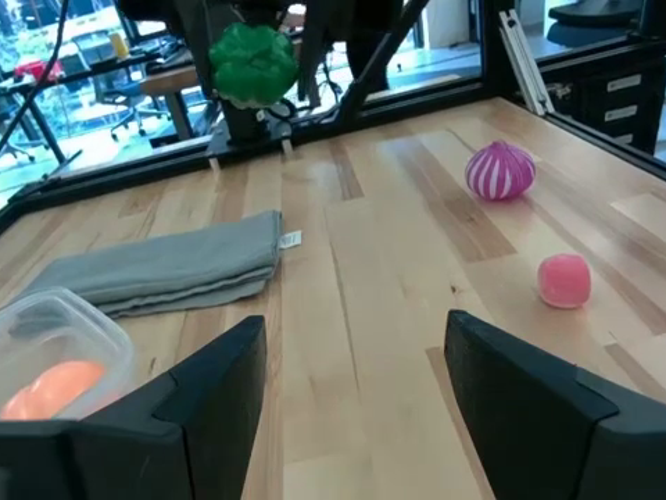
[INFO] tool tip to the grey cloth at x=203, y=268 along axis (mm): 264
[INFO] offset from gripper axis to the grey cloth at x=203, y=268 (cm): 10.4 to the left and 8.8 down
